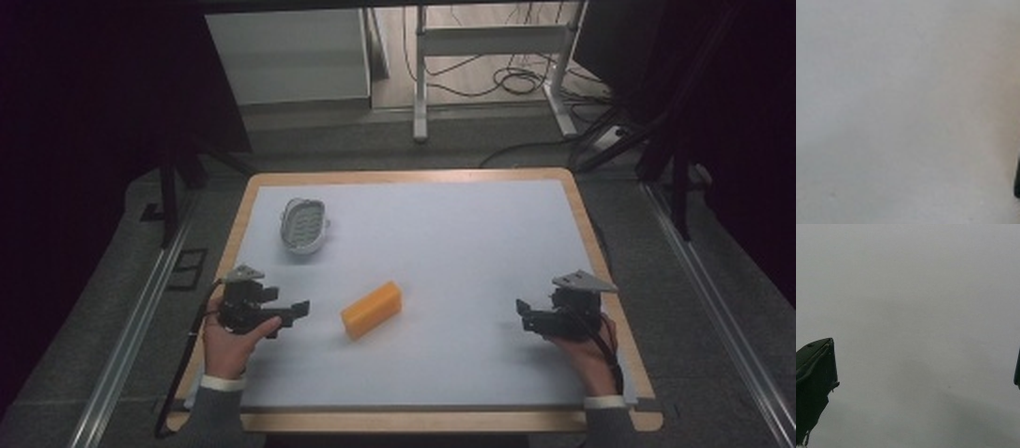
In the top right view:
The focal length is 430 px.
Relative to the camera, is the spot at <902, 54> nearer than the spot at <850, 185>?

no

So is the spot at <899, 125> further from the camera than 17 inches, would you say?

no

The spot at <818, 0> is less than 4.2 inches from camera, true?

no

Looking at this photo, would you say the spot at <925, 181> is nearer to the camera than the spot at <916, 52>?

yes

